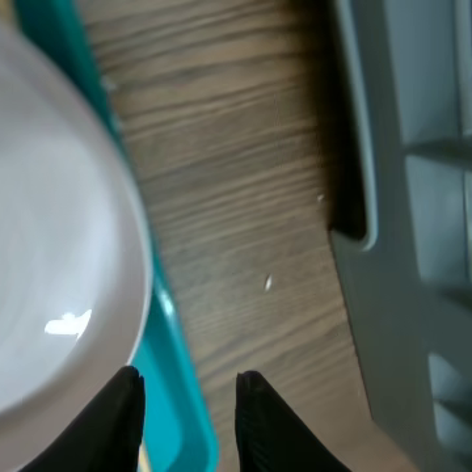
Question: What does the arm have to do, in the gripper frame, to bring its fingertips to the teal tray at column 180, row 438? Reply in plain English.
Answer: Using the gripper's own axes, the move from the fingertips to the teal tray at column 180, row 438 is 0.005 meters to the left, 0.116 meters down and 0.079 meters forward.

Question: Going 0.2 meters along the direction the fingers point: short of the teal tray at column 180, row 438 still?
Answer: No

